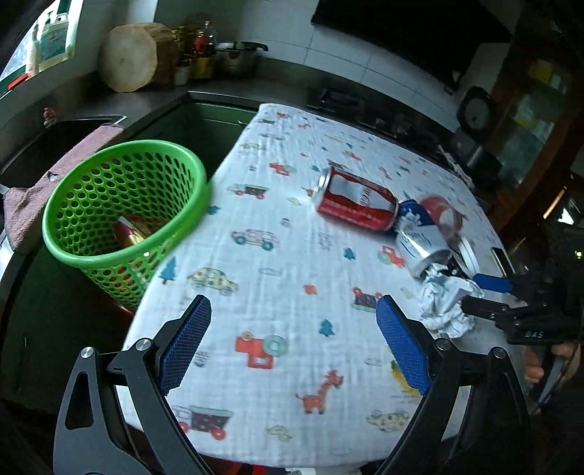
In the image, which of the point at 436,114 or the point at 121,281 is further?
the point at 436,114

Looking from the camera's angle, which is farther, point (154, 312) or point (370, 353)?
point (370, 353)

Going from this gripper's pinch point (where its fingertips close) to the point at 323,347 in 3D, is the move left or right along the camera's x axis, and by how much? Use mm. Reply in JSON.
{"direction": "right", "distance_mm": 28}

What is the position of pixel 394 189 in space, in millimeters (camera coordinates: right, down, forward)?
(214, -99, 440)

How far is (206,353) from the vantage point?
163mm

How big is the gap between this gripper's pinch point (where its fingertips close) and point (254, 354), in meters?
0.088

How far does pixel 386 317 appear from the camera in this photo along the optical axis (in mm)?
100

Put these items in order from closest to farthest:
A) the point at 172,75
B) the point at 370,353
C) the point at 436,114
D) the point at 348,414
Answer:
1. the point at 348,414
2. the point at 370,353
3. the point at 172,75
4. the point at 436,114

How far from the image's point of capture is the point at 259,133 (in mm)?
449

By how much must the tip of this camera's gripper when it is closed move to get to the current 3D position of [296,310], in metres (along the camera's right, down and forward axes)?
(0.002, 0.039, 0.084)

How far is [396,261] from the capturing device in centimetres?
29.8

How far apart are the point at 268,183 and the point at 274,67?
1.041 metres

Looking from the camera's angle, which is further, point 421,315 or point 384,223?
point 384,223

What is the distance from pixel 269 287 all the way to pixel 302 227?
0.100 metres

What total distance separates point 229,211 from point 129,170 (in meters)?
0.253

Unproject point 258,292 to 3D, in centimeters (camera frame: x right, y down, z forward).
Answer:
(-3.5, 5.6, 21.7)

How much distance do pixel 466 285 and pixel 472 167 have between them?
0.979 metres

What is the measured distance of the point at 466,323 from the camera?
0.605 ft

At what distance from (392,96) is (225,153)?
98.7 cm

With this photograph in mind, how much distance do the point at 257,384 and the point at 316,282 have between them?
12.5 cm

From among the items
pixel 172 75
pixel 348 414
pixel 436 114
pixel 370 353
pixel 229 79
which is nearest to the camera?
pixel 348 414

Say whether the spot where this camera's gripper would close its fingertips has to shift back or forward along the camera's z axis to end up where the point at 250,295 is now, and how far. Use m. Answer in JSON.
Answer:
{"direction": "forward", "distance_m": 0.083}

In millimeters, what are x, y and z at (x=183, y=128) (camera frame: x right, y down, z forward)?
(-409, -399, 692)

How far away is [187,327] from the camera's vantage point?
3.28 inches

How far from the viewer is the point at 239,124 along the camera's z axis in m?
0.737

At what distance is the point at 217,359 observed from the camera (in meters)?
0.163

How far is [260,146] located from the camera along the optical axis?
16.07 inches
